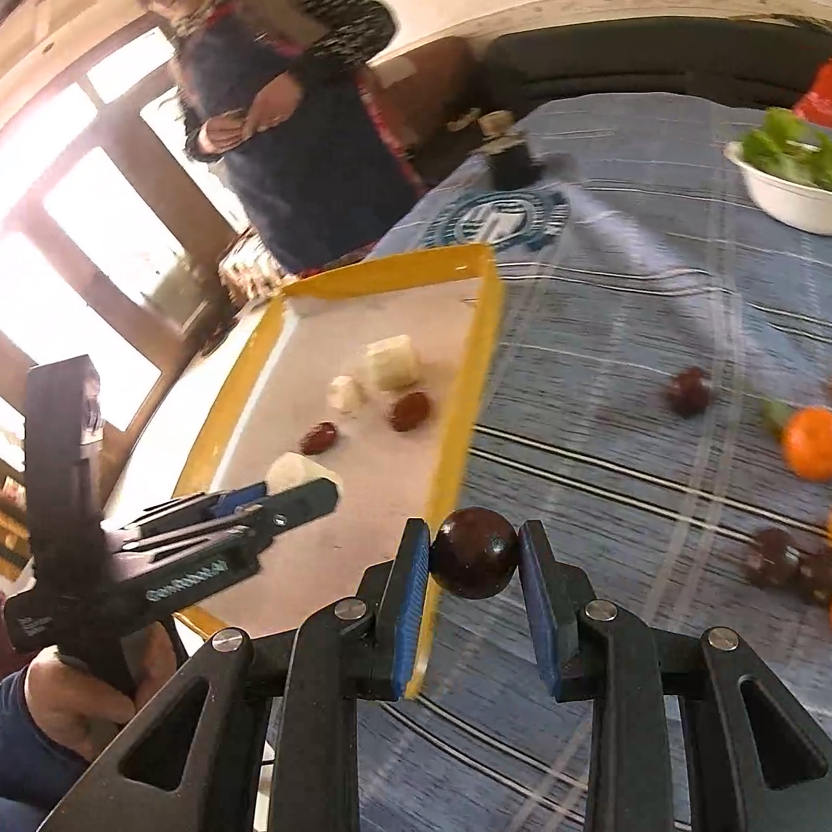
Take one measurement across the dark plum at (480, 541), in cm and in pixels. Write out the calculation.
True size: about 2.7 cm
Edge pixels: (456, 595), (494, 511)
Size in pixels = sqrt((494 - 456)^2 + (595 - 511)^2) = 92 px
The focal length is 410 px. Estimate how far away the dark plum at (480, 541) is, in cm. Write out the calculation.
Depth = focal length * true size / size in pixels = 410 * 2.7 / 92 = 12.0 cm
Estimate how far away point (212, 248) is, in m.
2.432
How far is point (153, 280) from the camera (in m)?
2.174
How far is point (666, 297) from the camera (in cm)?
25.9
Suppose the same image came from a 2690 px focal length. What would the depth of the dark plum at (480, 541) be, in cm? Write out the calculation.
Depth = focal length * true size / size in pixels = 2690 * 2.7 / 92 = 78.9 cm
